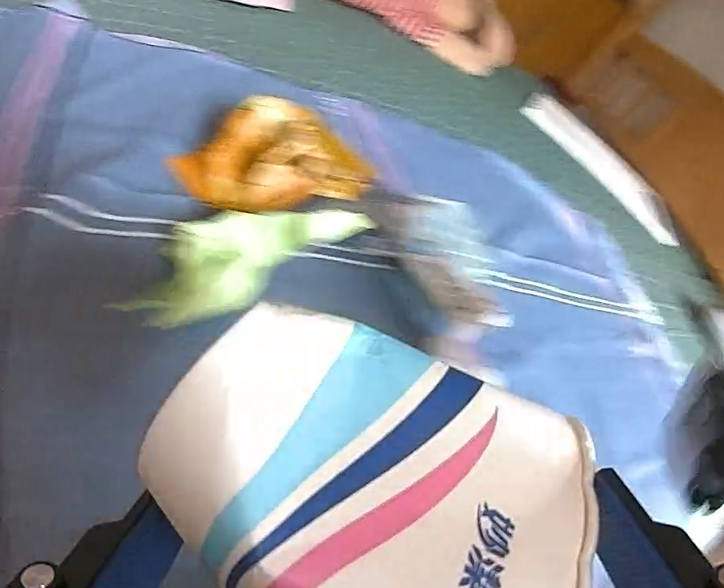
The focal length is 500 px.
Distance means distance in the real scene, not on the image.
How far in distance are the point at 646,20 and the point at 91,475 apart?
2051mm

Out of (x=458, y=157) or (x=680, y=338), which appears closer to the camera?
(x=458, y=157)

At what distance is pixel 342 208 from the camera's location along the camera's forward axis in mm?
338

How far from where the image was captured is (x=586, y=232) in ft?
2.345

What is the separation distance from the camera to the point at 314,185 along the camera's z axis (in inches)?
12.73

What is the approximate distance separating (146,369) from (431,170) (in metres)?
0.413

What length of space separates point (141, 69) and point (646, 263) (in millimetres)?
899

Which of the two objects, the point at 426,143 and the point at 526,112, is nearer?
the point at 426,143

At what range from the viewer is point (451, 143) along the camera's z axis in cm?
64.6

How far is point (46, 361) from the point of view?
0.656ft

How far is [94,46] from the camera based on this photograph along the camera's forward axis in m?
0.382

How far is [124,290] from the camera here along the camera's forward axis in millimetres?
249

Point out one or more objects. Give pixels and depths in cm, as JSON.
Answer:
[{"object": "green folded paper", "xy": [228, 264], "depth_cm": 26.9}, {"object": "orange snack bag", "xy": [268, 152], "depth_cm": 31.9}, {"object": "white paper cup", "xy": [373, 520], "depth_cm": 7.4}]

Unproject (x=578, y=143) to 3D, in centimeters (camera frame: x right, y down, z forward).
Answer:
(58.0, -42.0, 120.8)

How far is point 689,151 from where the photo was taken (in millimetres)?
1290

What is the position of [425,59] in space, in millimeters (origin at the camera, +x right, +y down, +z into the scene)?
(123, -483, 924)

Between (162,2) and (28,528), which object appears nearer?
(28,528)

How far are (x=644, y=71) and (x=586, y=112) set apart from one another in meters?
0.288
